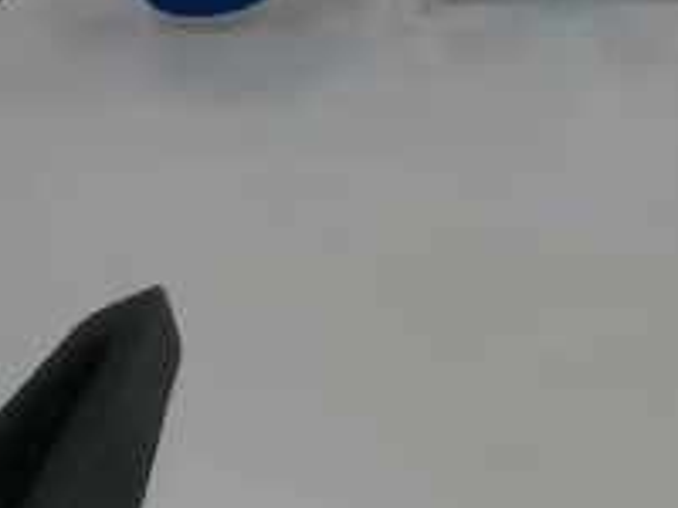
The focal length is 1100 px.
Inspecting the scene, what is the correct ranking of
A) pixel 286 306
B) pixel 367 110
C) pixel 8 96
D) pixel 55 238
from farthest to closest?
pixel 8 96 → pixel 367 110 → pixel 55 238 → pixel 286 306

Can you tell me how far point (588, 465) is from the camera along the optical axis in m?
0.285

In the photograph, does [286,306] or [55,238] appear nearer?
[286,306]

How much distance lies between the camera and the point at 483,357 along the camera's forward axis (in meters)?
0.323

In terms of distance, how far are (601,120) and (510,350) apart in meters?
0.135

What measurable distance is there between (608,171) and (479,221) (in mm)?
55

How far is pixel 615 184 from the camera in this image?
38.7cm

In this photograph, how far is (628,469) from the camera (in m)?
0.282

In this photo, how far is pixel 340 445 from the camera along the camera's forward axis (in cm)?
30.3

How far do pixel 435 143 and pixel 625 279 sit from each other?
10.4cm

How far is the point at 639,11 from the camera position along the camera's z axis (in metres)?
0.487

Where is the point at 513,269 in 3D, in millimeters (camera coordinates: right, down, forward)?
(57, 5, 354)

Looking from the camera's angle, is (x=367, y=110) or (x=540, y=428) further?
(x=367, y=110)

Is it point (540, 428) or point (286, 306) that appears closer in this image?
point (540, 428)

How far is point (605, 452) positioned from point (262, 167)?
0.183 metres

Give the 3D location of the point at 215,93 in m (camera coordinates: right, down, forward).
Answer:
(-0.047, -0.064, 0.464)

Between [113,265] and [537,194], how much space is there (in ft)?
0.477

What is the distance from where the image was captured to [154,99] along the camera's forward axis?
46.4cm

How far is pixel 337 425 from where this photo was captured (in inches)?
12.16

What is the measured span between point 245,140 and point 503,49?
12.0 cm

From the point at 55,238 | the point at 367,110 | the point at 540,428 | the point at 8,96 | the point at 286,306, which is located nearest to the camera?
the point at 540,428

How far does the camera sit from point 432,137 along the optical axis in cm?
42.3

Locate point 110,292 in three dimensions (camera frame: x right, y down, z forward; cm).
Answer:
(-7.1, 1.3, 36.7)
